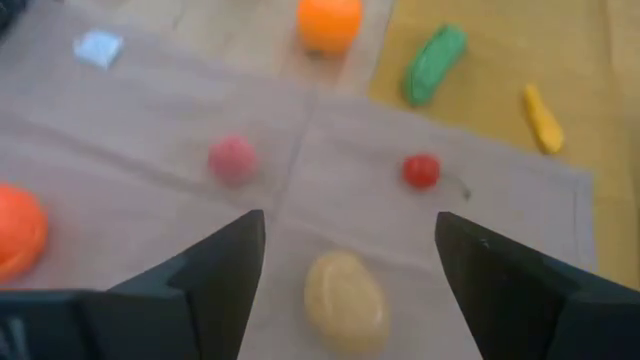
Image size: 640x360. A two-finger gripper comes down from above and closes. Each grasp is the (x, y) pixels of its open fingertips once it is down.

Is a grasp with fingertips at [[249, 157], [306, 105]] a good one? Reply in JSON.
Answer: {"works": false, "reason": "finger_hits_object"}

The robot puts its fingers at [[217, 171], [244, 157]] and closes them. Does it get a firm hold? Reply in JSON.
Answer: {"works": false, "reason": "too_narrow"}

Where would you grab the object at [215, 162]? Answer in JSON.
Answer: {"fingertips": [[194, 173], [271, 163]]}

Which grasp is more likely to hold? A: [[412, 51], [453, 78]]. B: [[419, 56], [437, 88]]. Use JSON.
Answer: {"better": "A", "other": "too_narrow"}

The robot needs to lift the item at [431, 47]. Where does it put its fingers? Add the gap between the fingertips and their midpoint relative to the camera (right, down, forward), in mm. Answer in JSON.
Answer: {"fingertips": [[403, 54], [453, 85]], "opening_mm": 50, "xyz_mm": [91, -90, 271]}

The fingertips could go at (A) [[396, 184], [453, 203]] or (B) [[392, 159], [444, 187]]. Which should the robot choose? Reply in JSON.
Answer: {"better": "B", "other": "slips"}

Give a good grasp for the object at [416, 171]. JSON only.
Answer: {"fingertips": [[417, 149], [417, 203]]}

